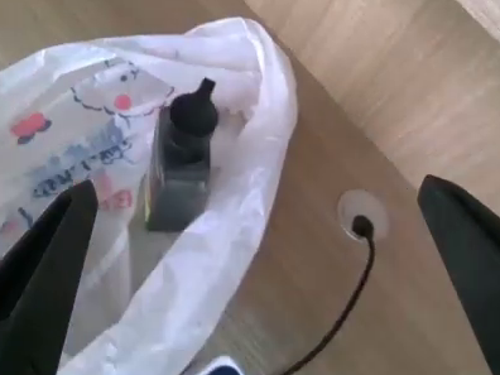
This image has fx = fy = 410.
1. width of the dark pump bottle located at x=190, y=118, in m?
about 0.037 metres
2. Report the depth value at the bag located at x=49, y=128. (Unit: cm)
about 33.3 centimetres
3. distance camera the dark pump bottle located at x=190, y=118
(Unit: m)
about 0.258 metres
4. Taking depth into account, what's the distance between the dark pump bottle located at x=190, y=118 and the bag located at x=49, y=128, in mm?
about 142 millimetres
